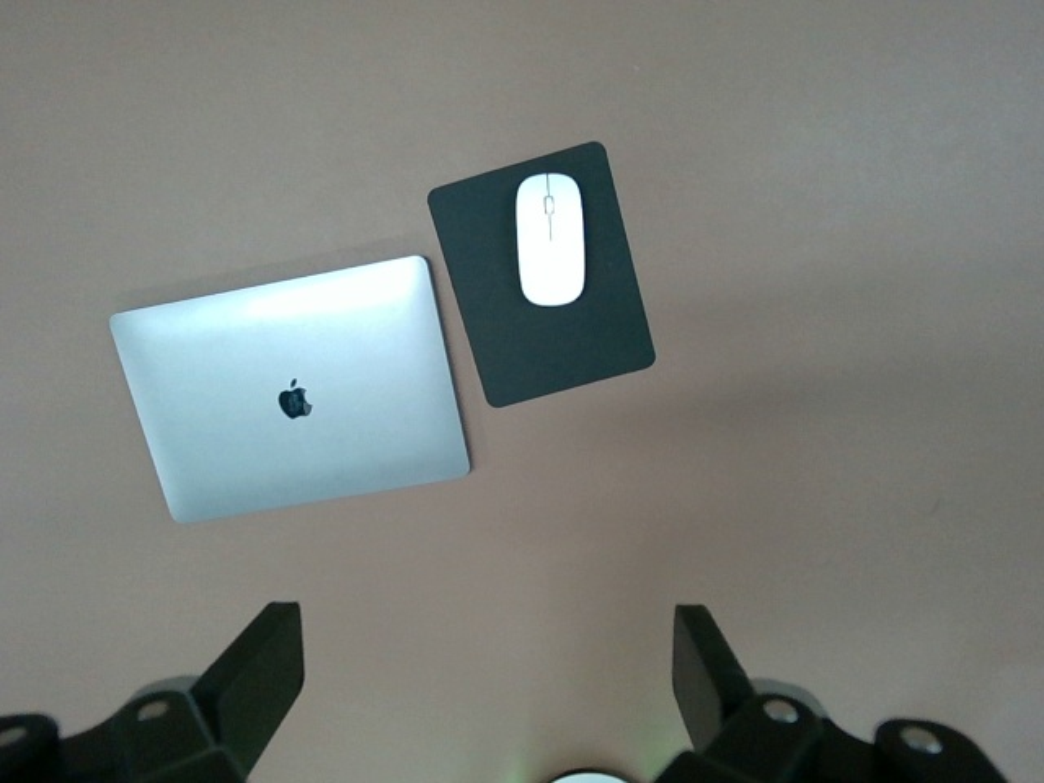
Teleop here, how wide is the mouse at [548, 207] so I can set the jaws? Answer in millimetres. Something like 57 millimetres.
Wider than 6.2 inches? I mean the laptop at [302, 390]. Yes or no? yes
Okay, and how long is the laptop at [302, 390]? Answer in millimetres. It's 303 millimetres long.
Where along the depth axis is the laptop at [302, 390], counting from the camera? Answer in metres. Approximately 0.598 metres.
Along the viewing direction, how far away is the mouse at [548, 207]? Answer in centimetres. Somewhere near 54.2 centimetres.
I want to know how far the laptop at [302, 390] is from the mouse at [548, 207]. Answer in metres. 0.285 metres or so.
